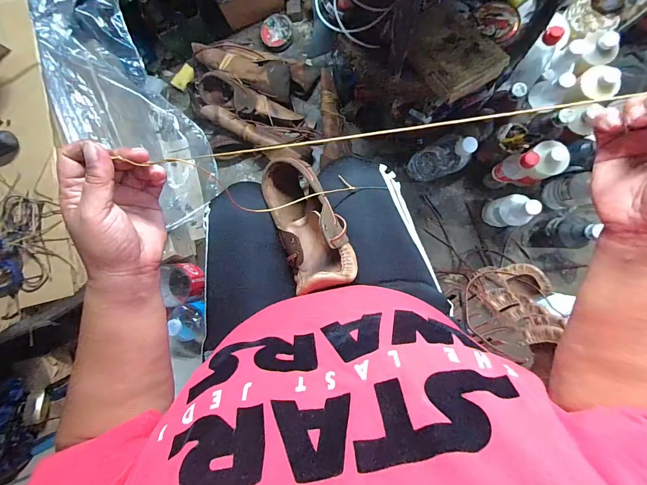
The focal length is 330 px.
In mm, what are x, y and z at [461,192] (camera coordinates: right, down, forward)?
(350, -131, 851)

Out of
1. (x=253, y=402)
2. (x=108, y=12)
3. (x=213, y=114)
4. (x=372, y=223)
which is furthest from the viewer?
(x=213, y=114)

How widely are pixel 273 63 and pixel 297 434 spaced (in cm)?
82.5

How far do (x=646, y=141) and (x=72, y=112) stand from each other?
0.697 meters

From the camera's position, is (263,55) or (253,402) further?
(263,55)

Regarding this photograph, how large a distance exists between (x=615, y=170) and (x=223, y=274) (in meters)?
0.465

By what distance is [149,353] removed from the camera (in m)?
0.308

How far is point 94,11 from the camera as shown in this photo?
1.762ft

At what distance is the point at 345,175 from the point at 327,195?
0.046 metres

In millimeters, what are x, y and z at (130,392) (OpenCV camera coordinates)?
(-181, 139, 301)

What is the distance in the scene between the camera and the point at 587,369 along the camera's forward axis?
29.8cm

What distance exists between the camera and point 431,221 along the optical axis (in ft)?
2.789

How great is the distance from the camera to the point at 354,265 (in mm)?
429

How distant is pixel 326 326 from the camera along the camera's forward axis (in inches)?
11.91

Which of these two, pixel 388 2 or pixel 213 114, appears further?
pixel 213 114

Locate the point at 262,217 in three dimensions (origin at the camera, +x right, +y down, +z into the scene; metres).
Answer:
(-0.096, -0.040, 0.499)

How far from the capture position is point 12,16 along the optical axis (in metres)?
0.465

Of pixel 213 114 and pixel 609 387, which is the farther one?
pixel 213 114

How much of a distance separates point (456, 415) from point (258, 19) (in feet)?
3.412

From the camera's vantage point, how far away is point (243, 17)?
86.8cm

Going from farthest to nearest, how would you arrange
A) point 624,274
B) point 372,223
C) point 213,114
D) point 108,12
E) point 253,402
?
point 213,114
point 108,12
point 372,223
point 624,274
point 253,402

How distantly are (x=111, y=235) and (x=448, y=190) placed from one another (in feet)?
2.574

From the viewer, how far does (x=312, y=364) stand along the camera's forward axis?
10.42 inches
